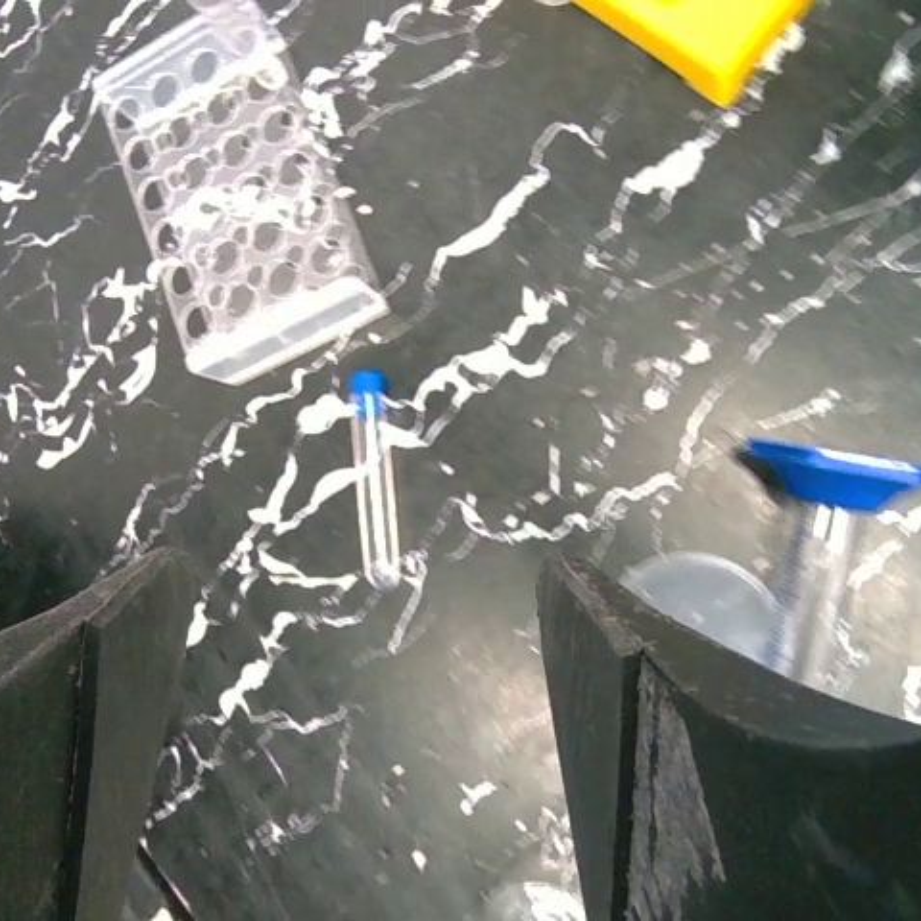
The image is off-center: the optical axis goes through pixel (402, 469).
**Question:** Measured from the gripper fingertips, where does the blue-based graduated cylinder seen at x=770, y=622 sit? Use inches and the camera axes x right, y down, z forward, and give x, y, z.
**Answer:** (5.4, 1.4, 5.5)

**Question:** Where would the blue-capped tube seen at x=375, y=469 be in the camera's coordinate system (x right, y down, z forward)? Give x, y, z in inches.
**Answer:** (-0.4, 0.0, 13.1)

